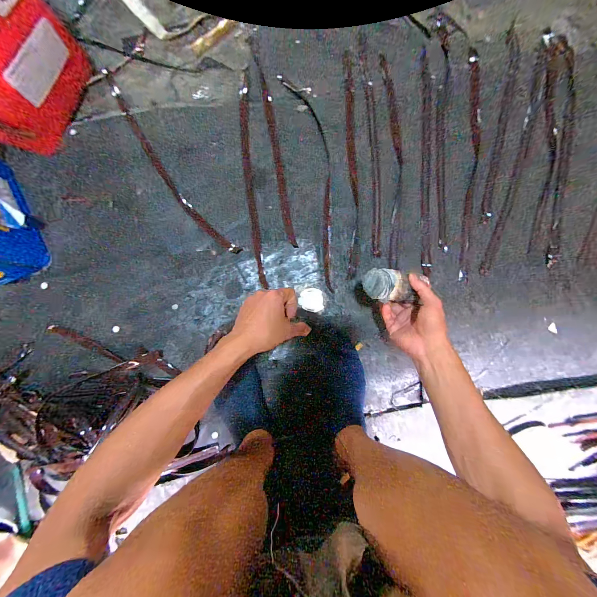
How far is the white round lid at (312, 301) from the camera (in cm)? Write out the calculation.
Opposite edges: (297, 300), (324, 300)
Actual size ~ 5.4 cm
Size in the image = 324 - 297 = 27 px
Focal length ~ 260 px
Depth = focal length * actual size / size in the image = 260 * 5.4 / 27 = 52.0 cm
